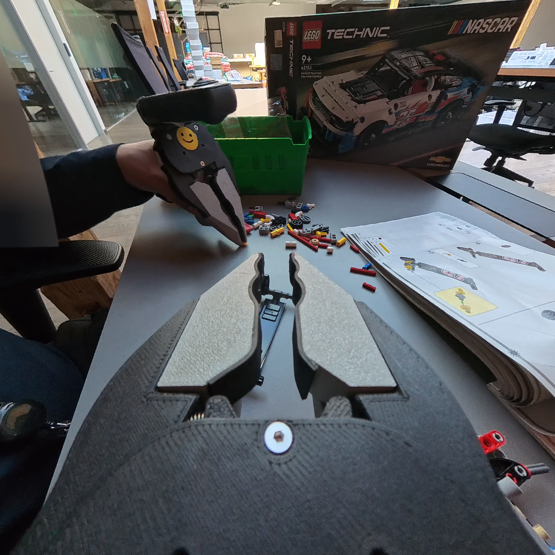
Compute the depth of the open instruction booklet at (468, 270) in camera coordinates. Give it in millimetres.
The open instruction booklet at (468, 270) appears at a camera distance of 267 millimetres.
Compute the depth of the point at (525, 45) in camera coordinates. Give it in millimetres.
The point at (525, 45) appears at a camera distance of 4437 millimetres.
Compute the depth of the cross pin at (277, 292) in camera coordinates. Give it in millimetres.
The cross pin at (277, 292) appears at a camera distance of 255 millimetres.
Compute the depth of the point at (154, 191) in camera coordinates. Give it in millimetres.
The point at (154, 191) appears at a camera distance of 308 millimetres.
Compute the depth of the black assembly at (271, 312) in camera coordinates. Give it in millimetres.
The black assembly at (271, 312) appears at a camera distance of 247 millimetres.
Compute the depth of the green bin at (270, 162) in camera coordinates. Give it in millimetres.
The green bin at (270, 162) appears at a camera distance of 419 millimetres.
